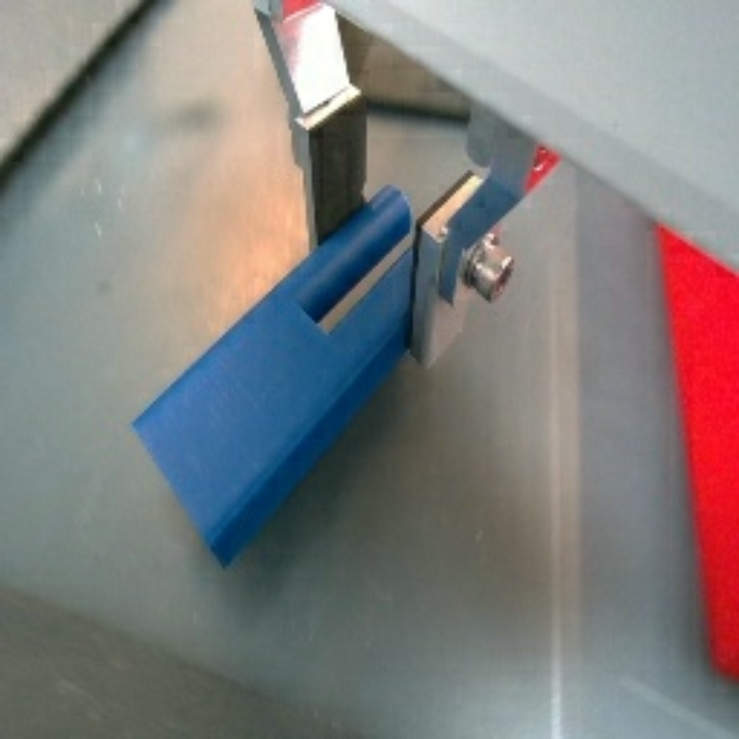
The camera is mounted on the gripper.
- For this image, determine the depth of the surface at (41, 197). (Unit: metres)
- Roughly 0.208m from the viewpoint.
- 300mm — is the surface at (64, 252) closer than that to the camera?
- yes
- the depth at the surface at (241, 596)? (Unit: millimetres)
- Close to 128mm.
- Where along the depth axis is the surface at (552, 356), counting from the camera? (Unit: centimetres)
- Estimated at 16.3cm.
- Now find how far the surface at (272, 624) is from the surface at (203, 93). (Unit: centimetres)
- Approximately 21.5cm.
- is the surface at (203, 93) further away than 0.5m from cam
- no
